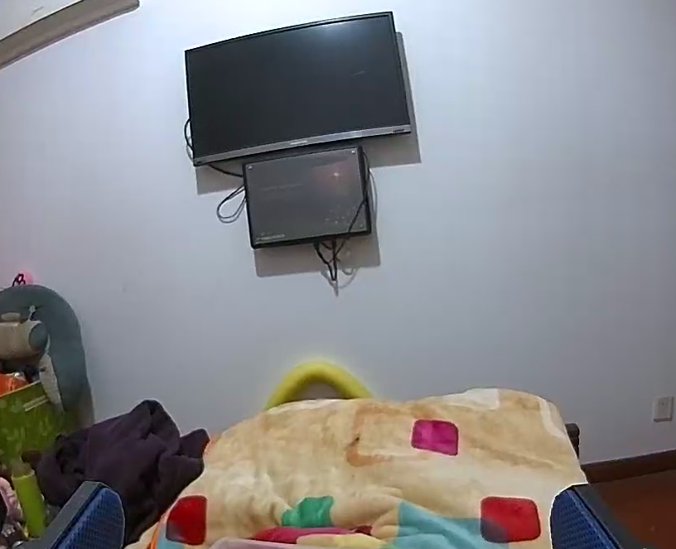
How far back from the lens is the spot at 173,289? In m, please. Digits only.

1.75

Please identify which of the spot at 345,517 and the spot at 195,36 is nearest the camera.

spot at 345,517

The spot at 107,72 is how far from the camera? In m, please. Digits only.

1.75

need distance the spot at 136,443 to the spot at 323,32
In m, please. Digits only.

1.37

Camera distance of the spot at 136,443? In m, please. Digits only.

0.88

Compute the depth of the spot at 369,64 in camera coordinates. In m, please. Digits only.

1.57

